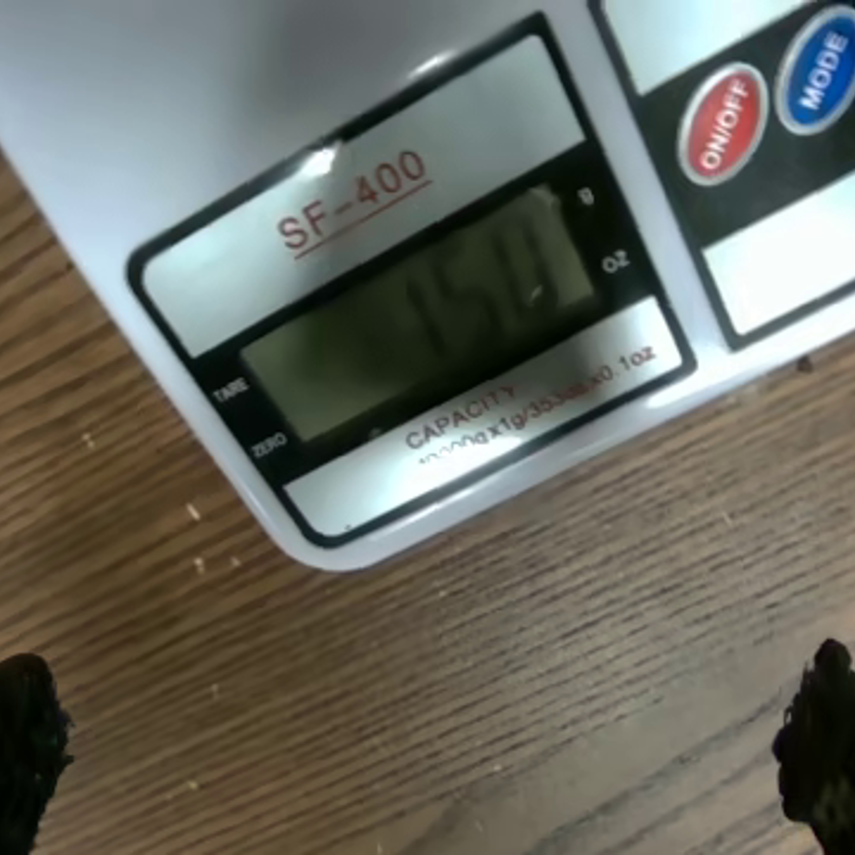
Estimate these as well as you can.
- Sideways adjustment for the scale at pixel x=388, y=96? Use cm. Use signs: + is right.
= -0.6
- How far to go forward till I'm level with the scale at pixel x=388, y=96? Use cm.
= 4.1
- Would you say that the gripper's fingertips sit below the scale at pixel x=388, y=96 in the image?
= yes
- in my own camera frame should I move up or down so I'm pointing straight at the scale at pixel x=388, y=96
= up
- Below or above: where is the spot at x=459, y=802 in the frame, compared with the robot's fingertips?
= below
